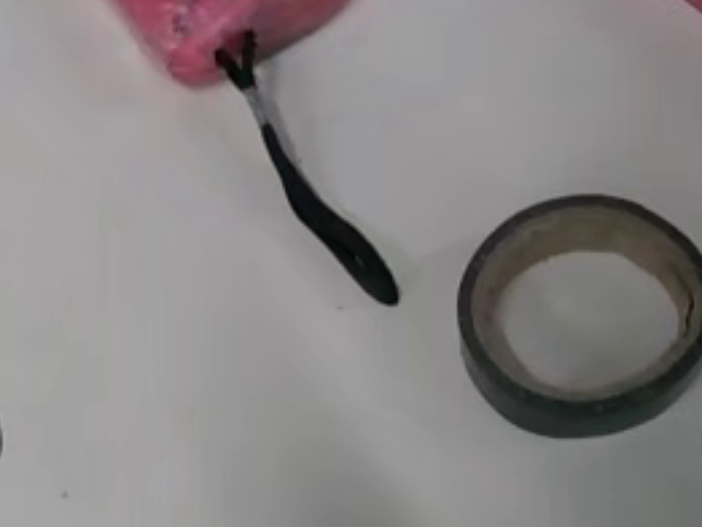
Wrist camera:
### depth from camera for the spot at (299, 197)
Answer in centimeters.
20.3

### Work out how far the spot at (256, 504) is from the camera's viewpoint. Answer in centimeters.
17.1

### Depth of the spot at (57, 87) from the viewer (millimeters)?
226

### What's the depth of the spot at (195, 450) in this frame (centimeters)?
17.7

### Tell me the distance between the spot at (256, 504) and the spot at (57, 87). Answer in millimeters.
107

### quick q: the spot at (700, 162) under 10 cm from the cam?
No.

